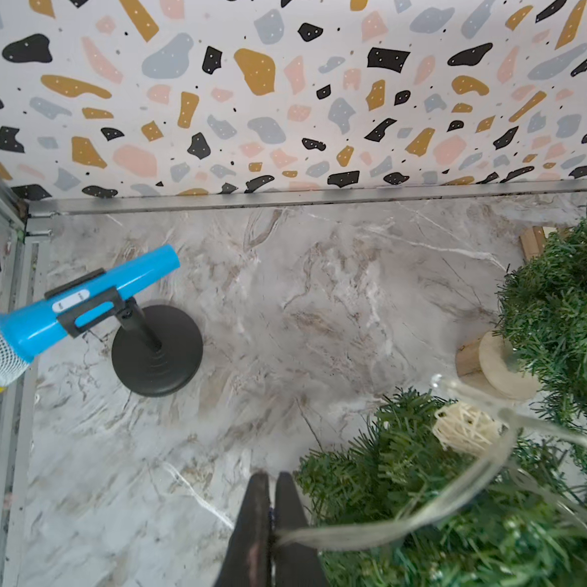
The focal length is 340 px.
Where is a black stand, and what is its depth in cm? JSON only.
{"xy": [157, 345], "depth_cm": 41.6}
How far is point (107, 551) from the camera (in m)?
0.367
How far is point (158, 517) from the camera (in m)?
0.384
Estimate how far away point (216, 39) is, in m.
0.339
